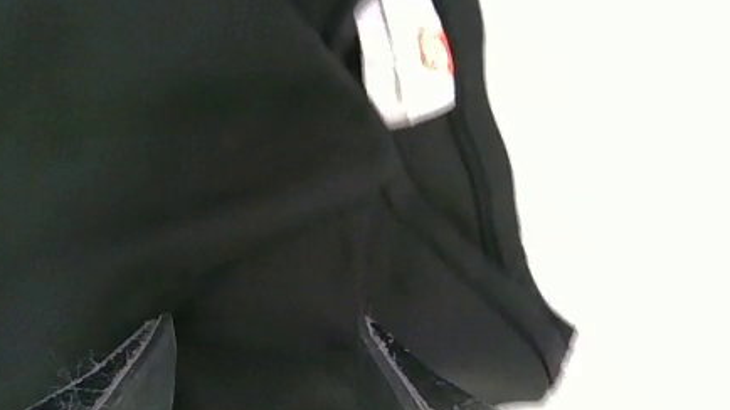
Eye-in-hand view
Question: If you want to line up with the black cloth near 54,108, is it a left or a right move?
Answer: Left

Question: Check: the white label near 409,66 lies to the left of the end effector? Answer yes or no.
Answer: No

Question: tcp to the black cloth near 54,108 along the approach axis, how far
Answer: 1.2 inches

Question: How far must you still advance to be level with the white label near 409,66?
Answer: 2.4 inches

